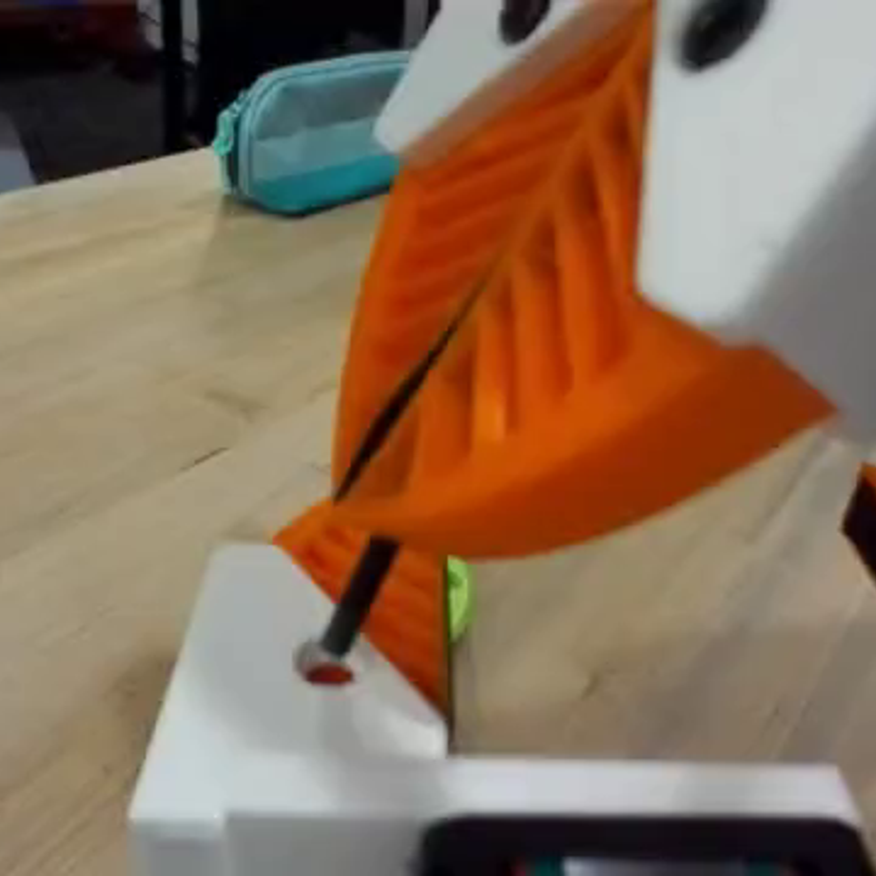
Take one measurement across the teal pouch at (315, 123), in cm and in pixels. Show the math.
Real size ≈ 10.5 cm
Endpoints: (305, 62), (330, 208)
Apparent size = √((330 − 305)² + (208 − 62)²) = 148 px
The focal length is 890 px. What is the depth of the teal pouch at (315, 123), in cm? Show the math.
Depth = focal length × real size ÷ apparent size = 890 × 10.5 ÷ 148 = 63.1 cm
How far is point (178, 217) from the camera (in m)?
0.64
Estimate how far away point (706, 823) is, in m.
0.09
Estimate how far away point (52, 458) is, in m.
0.41
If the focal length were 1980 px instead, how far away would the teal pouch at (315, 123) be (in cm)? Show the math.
Depth = focal length × real size ÷ apparent size = 1980 × 10.5 ÷ 148 = 140.5 cm
